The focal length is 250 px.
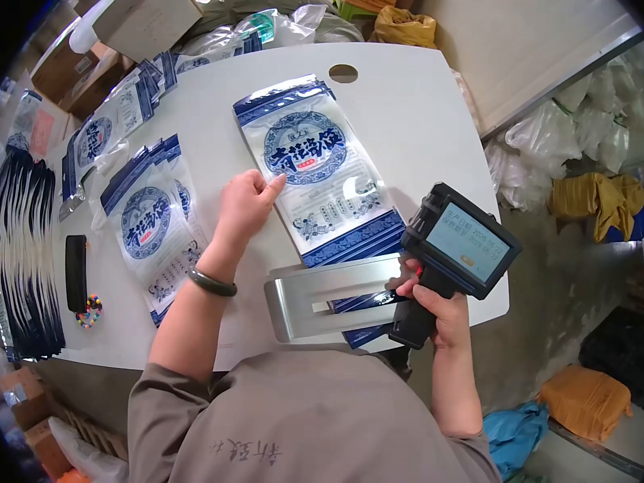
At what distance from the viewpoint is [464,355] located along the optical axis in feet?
0.89

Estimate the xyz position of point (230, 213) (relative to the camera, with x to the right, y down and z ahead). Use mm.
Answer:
(-112, -35, 288)

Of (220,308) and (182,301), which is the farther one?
(220,308)

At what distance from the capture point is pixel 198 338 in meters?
0.25

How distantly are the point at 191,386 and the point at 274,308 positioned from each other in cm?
15.7

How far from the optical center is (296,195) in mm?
347

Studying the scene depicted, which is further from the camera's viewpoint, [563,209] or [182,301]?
[563,209]

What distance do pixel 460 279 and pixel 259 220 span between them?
26.0 centimetres

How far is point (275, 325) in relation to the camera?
328 mm

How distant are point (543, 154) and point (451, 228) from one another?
823mm

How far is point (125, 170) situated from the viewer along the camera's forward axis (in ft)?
1.15

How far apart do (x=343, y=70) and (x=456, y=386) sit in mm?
565

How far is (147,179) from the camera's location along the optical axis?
354 millimetres

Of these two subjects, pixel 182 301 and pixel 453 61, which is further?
pixel 453 61

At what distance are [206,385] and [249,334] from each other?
11.2 cm

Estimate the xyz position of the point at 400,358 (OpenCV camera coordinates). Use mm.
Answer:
(153, 231, 432)

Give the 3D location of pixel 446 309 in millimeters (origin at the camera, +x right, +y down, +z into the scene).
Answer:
(150, 81, 263)

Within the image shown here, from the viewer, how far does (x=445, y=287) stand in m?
0.28

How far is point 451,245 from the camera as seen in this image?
0.863 feet

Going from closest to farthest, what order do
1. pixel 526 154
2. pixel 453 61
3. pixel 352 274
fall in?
pixel 352 274
pixel 526 154
pixel 453 61

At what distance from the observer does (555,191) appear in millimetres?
945

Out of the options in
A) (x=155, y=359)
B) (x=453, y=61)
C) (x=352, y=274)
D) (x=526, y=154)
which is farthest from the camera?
(x=453, y=61)

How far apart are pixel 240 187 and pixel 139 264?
0.23 m
